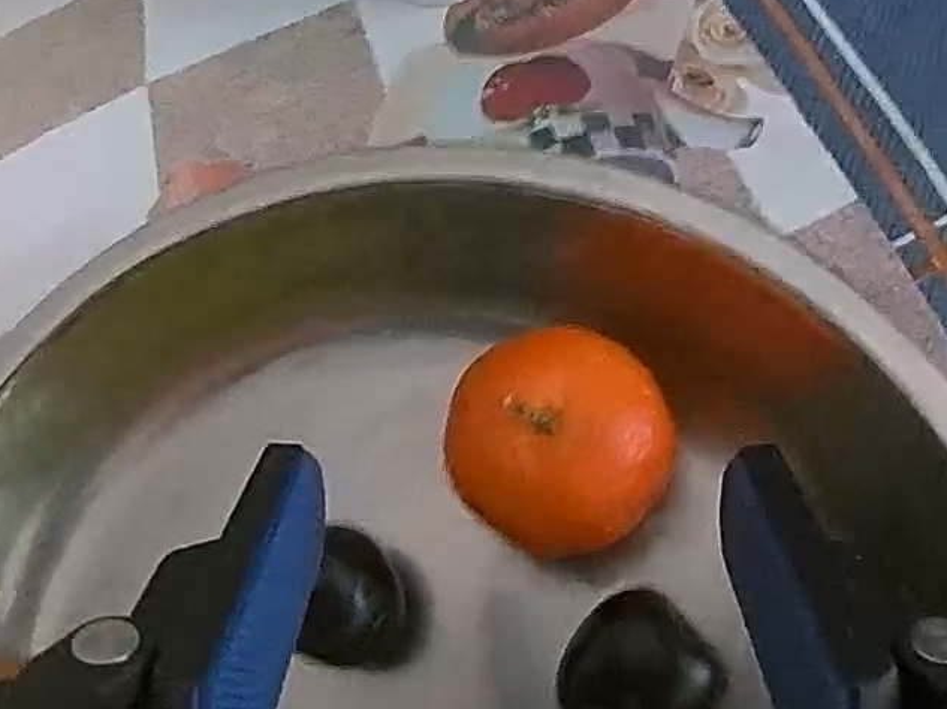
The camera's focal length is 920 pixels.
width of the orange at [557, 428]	3.9 centimetres
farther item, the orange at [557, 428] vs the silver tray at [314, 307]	the silver tray
